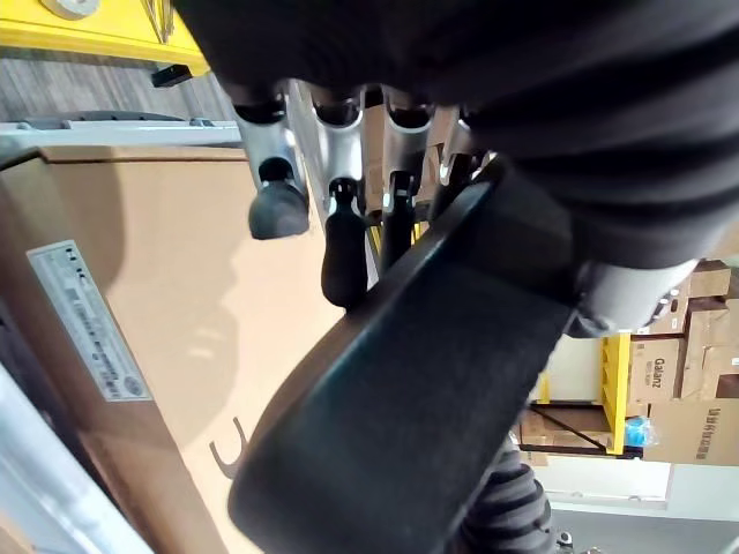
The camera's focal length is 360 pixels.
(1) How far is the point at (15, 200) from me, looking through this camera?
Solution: 218mm.
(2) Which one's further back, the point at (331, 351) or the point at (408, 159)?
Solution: The point at (408, 159).
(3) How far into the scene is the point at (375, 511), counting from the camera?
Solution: 79mm.
